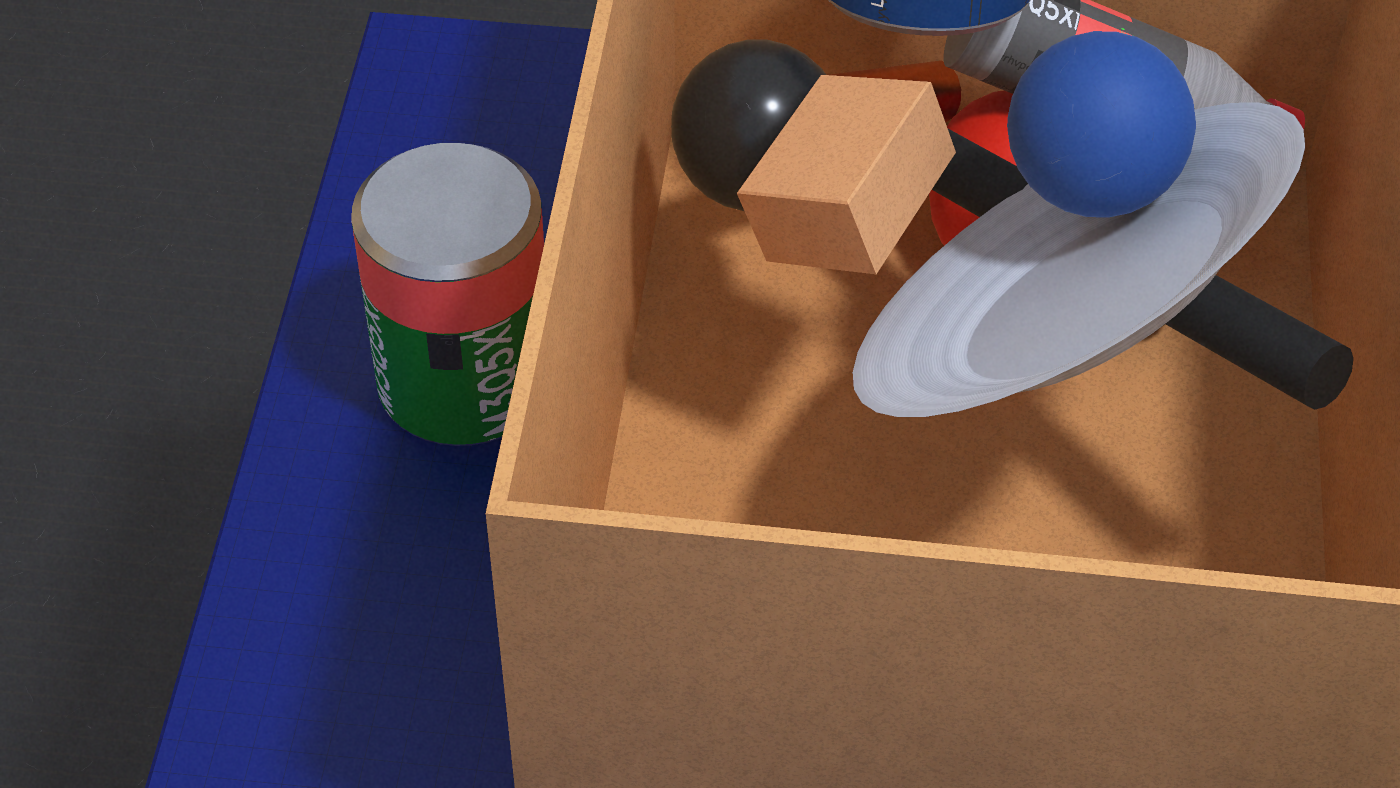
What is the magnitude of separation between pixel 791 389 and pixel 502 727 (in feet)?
0.66

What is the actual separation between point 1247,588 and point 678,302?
16.02 inches

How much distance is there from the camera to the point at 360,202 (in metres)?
0.96

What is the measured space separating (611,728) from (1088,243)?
25.5 cm

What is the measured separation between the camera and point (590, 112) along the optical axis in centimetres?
84.2

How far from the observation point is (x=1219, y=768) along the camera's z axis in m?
0.79

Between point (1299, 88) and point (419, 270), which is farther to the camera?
point (1299, 88)

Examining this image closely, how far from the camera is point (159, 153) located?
6.572 ft

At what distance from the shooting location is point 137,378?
1.85 m

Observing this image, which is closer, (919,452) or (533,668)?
(533,668)

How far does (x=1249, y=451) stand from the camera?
40.28 inches

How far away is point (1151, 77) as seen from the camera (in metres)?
0.86

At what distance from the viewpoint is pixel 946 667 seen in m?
0.77

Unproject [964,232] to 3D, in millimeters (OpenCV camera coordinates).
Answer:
(101, -62, 948)

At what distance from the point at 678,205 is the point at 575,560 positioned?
15.39 inches

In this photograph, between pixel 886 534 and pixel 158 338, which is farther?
pixel 158 338

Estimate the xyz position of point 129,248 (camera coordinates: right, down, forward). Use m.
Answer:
(-0.446, -0.114, 1.937)
